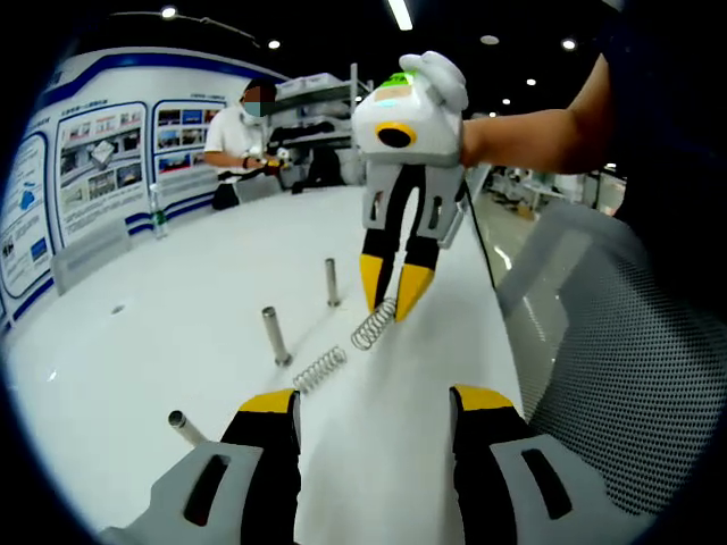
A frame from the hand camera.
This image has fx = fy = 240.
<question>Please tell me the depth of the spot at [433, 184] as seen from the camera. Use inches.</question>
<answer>Approximately 6.6 inches</answer>
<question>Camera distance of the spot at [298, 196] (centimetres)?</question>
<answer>Approximately 120.6 centimetres</answer>
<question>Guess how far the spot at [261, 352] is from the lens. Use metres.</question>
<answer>Approximately 0.210 metres</answer>
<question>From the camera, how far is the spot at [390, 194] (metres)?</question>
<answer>Approximately 0.184 metres</answer>
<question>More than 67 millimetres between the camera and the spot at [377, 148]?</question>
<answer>Yes</answer>
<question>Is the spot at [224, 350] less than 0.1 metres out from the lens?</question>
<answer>No</answer>
